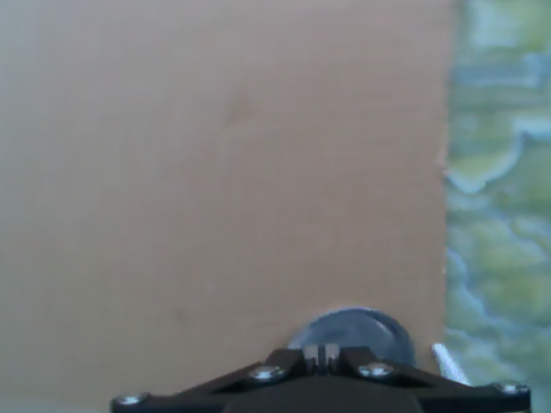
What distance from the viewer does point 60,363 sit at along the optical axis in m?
0.341

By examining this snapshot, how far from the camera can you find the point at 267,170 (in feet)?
1.059

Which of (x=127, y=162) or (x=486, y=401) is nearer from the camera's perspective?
(x=486, y=401)

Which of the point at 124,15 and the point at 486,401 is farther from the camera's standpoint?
the point at 124,15

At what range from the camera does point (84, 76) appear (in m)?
0.318

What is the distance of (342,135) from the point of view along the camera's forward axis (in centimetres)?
32.1

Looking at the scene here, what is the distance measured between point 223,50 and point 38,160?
11.3cm

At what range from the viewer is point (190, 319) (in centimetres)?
33.4

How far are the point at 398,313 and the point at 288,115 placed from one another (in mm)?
127

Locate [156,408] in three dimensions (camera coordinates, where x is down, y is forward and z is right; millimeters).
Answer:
(38, 116, -22)

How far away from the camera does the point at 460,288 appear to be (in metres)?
0.336

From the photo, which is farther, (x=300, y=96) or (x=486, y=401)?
(x=300, y=96)

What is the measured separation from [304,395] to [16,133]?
26.4 cm

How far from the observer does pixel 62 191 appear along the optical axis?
32.7 cm

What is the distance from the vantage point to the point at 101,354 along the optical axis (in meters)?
0.339

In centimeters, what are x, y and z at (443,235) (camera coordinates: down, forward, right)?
(1.7, 32.8, 9.5)

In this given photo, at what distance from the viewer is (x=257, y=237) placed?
1.073 ft

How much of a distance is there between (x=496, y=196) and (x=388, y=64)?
0.322 ft

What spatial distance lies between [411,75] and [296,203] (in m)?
0.095

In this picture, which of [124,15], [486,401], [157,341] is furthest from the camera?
[157,341]

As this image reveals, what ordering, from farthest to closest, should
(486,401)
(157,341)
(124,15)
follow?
1. (157,341)
2. (124,15)
3. (486,401)

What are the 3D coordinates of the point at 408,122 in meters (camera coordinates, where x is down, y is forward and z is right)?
(-0.047, 0.322, 0.074)

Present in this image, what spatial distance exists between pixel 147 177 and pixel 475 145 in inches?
7.18
